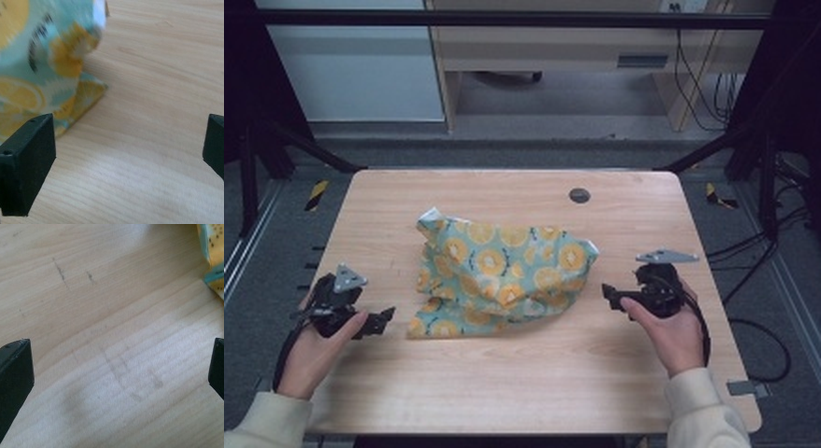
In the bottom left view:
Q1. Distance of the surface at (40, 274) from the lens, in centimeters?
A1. approx. 17.5 centimeters

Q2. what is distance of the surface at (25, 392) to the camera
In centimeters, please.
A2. approx. 8.7 centimeters

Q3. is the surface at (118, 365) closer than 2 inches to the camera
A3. no

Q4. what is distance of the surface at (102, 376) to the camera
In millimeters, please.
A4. approx. 135 millimeters

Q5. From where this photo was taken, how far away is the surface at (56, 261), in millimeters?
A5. approx. 181 millimeters

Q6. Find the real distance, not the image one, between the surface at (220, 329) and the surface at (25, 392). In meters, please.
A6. approx. 0.129 meters

